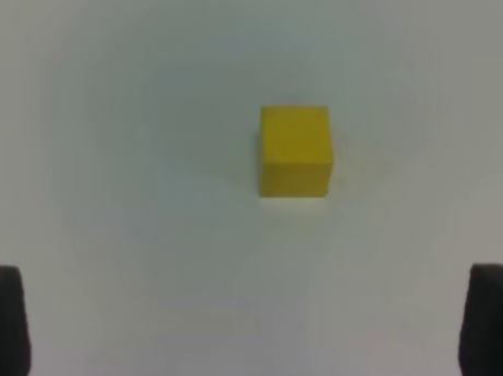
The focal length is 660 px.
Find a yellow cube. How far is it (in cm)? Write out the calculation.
Position in the image: (295, 150)
Edge pixels: (296, 105), (296, 198)
Size in the image = 198 - 105 = 93 px
Real size: about 5.5 cm
Depth = focal length * real size / size in the image = 660 * 5.5 / 93 = 39.0 cm
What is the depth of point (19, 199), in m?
0.390
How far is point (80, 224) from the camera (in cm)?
38.1
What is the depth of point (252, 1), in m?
0.485
